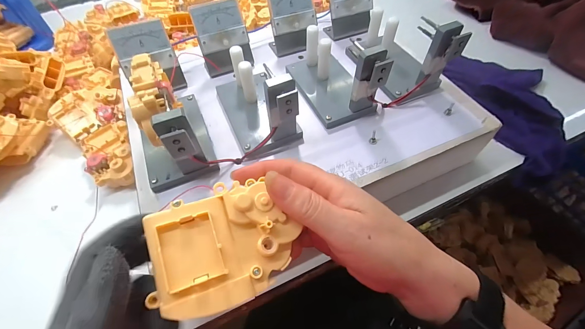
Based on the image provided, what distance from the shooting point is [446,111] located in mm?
329

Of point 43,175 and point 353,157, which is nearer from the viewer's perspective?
point 353,157

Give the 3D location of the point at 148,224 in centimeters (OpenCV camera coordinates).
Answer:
(-8.8, 3.7, 16.7)

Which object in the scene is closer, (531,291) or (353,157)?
(353,157)

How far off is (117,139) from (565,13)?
0.755m

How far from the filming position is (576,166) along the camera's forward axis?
88.7cm

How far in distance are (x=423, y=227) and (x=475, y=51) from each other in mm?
452

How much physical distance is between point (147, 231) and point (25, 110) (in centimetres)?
39.6

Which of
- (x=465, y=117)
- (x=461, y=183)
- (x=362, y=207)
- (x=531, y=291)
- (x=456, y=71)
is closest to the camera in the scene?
(x=362, y=207)

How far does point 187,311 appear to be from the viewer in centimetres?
15.5

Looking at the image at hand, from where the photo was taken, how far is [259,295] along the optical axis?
29.0 centimetres

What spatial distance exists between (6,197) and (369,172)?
457 mm

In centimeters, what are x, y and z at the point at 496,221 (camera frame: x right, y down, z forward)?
(71.3, 19.9, 95.6)

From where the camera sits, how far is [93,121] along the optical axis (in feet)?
1.294

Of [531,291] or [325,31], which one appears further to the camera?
[531,291]

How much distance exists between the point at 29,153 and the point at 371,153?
450 mm

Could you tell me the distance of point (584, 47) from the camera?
0.462 meters

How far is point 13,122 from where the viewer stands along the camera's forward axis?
357 mm

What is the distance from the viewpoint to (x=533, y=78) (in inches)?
17.58

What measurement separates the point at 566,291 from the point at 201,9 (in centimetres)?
126.4

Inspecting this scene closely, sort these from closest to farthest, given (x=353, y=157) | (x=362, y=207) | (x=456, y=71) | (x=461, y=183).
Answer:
(x=362, y=207) → (x=353, y=157) → (x=461, y=183) → (x=456, y=71)

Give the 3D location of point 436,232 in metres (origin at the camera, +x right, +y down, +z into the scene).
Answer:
(0.494, 0.232, 0.937)

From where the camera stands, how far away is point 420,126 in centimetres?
32.0
